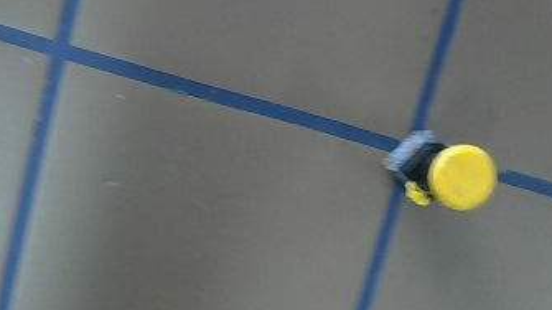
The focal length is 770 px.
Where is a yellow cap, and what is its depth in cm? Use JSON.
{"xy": [462, 175], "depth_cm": 44.1}
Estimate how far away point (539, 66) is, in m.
0.511
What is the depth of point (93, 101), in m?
0.485
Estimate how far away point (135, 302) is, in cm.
51.4
